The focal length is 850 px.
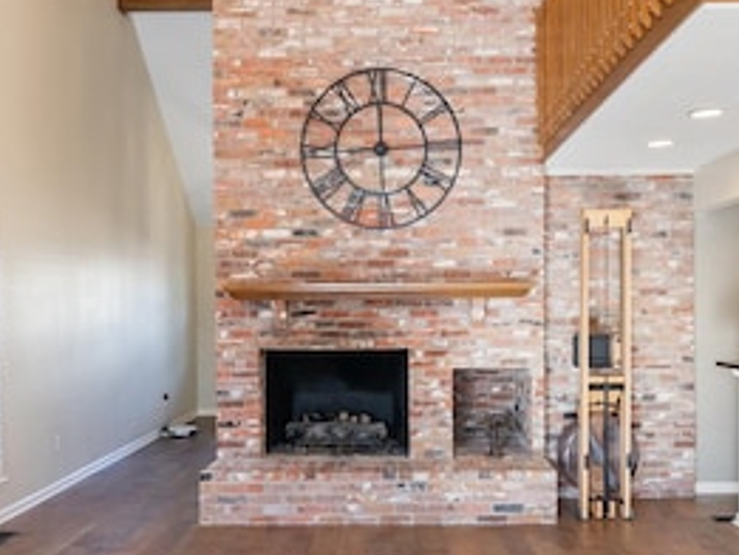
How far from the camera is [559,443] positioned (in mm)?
5874

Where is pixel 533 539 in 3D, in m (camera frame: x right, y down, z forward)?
(0.97, 1.55, 4.89)

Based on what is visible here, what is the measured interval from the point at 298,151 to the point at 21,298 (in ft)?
6.80

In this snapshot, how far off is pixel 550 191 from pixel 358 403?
204cm

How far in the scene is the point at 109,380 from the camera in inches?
294

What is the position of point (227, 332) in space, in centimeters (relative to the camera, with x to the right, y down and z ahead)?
(-95, 38, 575)

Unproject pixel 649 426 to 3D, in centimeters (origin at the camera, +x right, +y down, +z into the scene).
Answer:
(200, 106, 590)

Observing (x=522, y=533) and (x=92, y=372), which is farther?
(x=92, y=372)

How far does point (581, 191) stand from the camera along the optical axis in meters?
5.98

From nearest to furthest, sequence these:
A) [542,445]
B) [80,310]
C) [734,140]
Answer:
1. [734,140]
2. [542,445]
3. [80,310]

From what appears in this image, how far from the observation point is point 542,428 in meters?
5.74

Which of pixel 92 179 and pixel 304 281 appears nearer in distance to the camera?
pixel 304 281

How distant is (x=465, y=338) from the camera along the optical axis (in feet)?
18.8

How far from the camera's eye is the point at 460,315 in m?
5.73

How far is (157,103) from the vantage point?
28.8 ft

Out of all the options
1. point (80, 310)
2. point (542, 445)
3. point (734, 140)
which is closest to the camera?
point (734, 140)

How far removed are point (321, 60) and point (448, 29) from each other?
888mm

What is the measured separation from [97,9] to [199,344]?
15.7ft

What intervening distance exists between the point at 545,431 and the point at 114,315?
3.99 metres

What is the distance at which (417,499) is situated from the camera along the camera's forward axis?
5.31 m

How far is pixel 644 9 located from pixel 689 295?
324cm

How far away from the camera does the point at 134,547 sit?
483 centimetres
